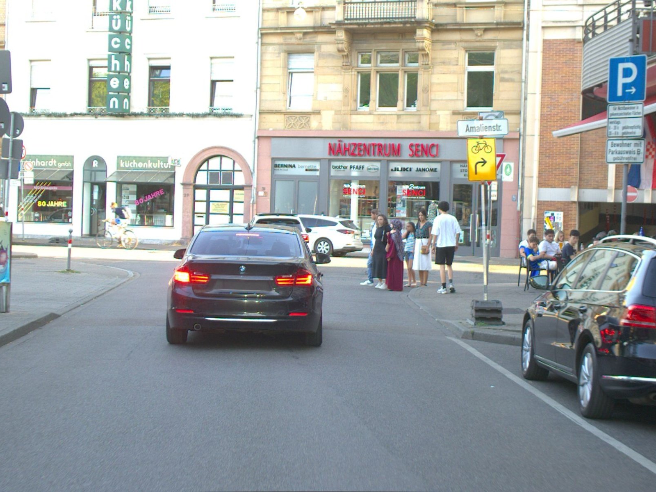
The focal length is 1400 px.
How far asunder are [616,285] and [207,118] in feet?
153

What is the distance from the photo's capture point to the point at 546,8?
169 feet

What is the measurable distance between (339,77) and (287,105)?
7.95 ft

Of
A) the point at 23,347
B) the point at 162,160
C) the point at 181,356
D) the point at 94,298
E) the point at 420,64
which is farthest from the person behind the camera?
the point at 162,160

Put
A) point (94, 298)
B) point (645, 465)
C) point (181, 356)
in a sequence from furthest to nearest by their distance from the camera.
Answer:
point (94, 298) → point (181, 356) → point (645, 465)

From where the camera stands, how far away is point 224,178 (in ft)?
185

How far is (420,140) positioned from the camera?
53.1 metres

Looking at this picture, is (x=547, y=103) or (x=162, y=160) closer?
(x=547, y=103)

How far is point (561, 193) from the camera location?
168 feet

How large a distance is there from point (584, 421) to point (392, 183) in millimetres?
42373

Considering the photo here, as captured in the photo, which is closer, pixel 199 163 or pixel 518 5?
pixel 518 5

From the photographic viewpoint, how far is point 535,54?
51.7 meters

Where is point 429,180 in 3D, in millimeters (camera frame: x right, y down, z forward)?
(4137, -2649, 57431)

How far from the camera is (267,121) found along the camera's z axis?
55.5 metres

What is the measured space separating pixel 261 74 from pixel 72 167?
370 inches

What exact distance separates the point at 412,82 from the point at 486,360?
4414 centimetres

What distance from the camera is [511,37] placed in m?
51.9

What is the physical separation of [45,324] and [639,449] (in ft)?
33.0

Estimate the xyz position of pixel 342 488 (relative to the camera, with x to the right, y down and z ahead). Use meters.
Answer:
(0.08, 1.36, 7.93)

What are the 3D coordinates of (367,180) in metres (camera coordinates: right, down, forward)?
(1.53, -2.51, 54.24)

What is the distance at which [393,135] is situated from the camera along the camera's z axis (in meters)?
53.5

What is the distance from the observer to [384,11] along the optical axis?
173ft

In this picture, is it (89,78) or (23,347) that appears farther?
(89,78)
